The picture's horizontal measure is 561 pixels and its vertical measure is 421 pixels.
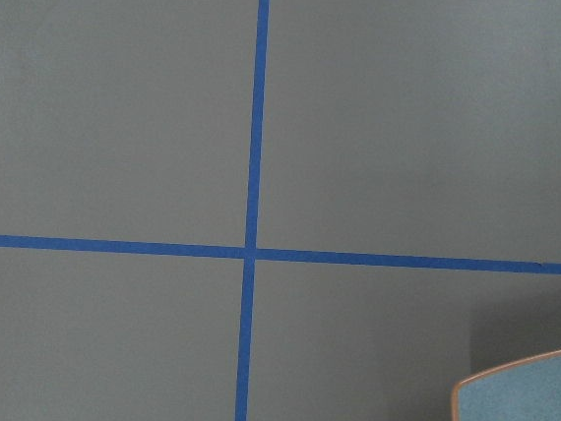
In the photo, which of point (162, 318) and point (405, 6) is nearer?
point (162, 318)

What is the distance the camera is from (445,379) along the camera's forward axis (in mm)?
409

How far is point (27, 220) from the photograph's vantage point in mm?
394

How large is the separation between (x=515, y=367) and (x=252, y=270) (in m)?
0.222

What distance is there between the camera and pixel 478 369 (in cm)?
41.3

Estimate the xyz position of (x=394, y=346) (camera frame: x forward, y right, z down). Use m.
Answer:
(0.409, 0.101, 0.121)

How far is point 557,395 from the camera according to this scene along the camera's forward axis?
379 mm

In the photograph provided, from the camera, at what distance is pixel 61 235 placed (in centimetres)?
39.5

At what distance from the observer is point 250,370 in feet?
1.302

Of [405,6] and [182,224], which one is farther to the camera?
[405,6]

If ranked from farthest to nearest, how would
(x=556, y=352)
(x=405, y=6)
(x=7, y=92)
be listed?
(x=405, y=6) → (x=7, y=92) → (x=556, y=352)

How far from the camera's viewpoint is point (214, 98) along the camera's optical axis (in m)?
0.419

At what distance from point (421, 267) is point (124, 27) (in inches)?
13.87

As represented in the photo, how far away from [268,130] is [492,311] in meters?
0.263

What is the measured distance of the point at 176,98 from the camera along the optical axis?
0.417m

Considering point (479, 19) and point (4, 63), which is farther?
point (479, 19)

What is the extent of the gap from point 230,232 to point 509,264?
25.8 centimetres

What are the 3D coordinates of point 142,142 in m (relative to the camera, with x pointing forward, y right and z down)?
(0.410, -0.125, -0.062)

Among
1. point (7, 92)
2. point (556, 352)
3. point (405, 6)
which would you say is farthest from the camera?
point (405, 6)

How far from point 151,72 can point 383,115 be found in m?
0.220

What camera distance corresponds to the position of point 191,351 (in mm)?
394

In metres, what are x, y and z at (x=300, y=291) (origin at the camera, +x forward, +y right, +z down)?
(0.407, 0.018, 0.072)

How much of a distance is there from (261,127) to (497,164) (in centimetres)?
22.6
